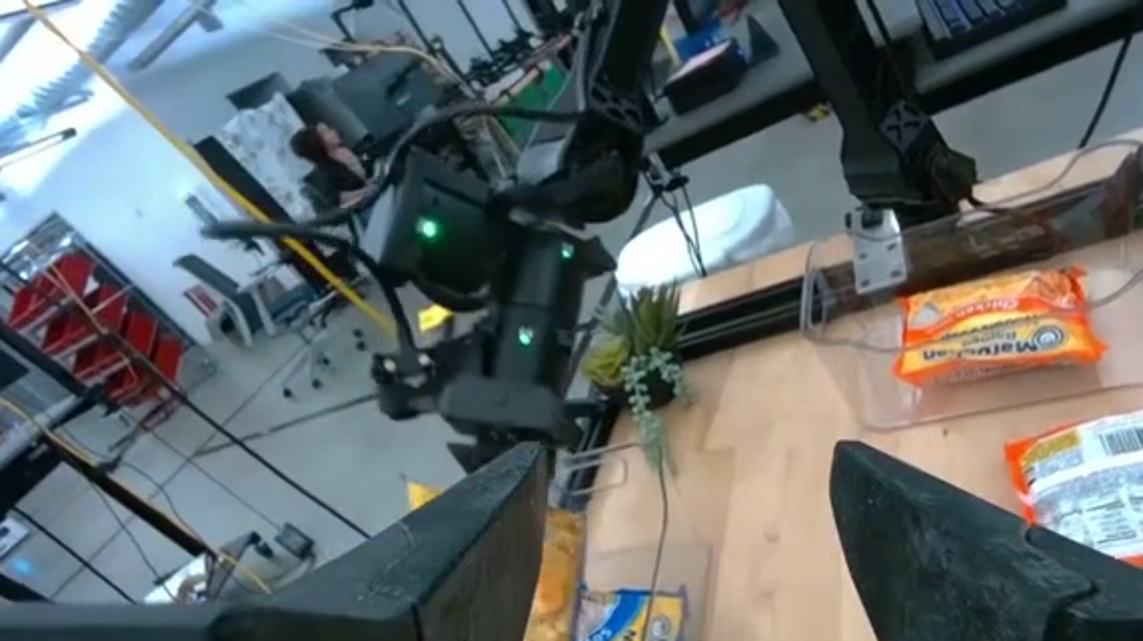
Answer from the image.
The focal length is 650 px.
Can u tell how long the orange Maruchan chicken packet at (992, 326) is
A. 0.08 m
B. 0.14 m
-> B
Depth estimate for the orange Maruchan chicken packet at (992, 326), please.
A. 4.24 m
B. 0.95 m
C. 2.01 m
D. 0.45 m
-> D
